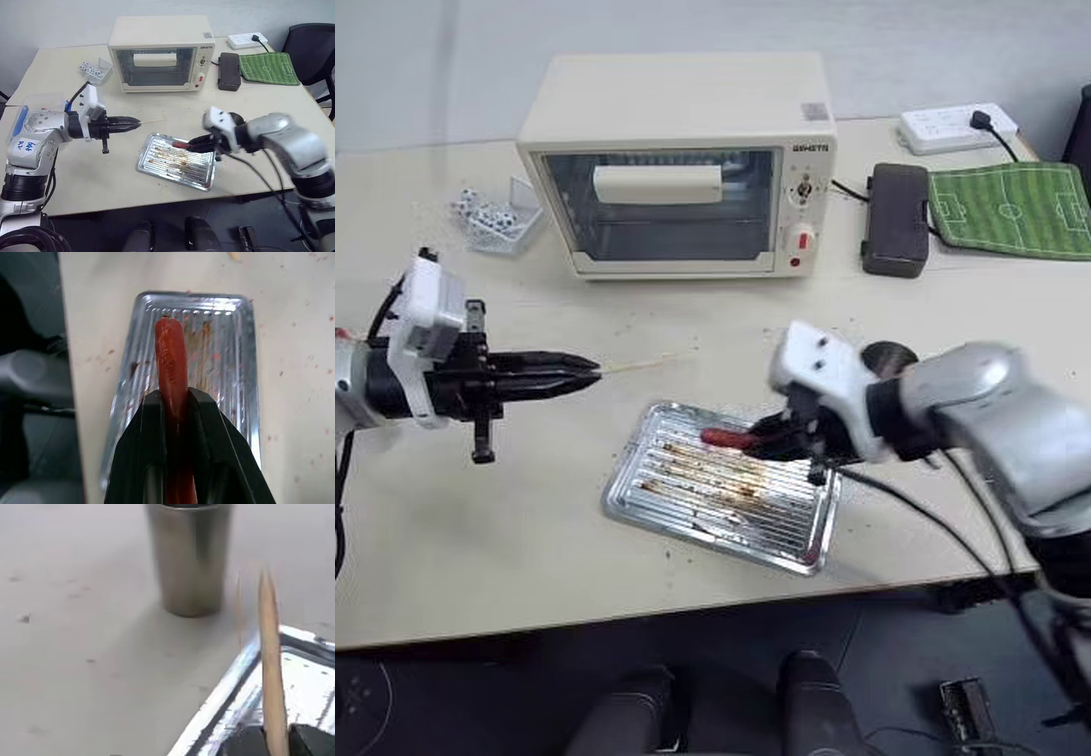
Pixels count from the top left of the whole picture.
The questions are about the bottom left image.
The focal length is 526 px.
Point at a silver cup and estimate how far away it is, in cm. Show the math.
Location: (189, 543)
Edge pixels: (152, 548), (229, 536)
Apparent size = sqrt((229 - 152)^2 + (548 - 536)^2) = 78 px
Physical size: about 4.9 cm
Depth = focal length * physical size / apparent size = 526 * 4.9 / 78 = 33.0 cm
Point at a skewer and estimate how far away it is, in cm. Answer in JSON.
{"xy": [273, 682], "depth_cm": 11.4}
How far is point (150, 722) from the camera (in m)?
0.28
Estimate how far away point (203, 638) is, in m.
0.34
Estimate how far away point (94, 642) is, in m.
0.33
